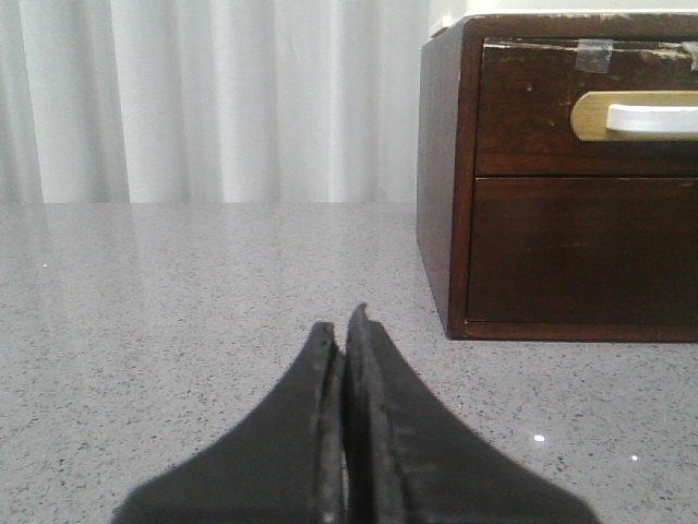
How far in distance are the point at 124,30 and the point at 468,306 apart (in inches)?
24.79

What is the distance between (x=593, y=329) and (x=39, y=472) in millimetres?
337

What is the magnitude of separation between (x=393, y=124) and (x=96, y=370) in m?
0.542

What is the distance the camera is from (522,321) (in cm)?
36.9

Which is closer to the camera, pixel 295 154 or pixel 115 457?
pixel 115 457

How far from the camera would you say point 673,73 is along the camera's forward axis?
31.9cm

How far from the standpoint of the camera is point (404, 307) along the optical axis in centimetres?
43.1

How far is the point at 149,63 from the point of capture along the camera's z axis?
75.0 cm

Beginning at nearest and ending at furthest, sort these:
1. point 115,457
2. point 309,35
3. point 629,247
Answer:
point 115,457 < point 629,247 < point 309,35

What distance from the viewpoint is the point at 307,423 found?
0.076 meters

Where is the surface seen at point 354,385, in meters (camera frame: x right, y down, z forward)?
(0.001, 0.029, 0.104)

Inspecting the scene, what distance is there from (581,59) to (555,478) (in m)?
0.232

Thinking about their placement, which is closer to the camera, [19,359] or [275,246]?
[19,359]

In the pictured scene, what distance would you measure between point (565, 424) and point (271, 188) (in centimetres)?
59.4

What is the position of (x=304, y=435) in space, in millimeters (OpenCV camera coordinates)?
(-6, 26, 72)

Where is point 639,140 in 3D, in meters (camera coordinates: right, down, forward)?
(0.177, -0.059, 0.329)

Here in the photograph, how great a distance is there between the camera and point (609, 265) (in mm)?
354

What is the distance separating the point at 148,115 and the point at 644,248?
66.4 cm

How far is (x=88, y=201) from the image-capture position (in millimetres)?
815

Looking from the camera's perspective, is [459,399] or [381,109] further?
[381,109]

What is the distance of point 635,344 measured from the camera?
367mm

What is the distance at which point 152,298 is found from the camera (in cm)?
45.8

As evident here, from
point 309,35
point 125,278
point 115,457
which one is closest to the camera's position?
point 115,457
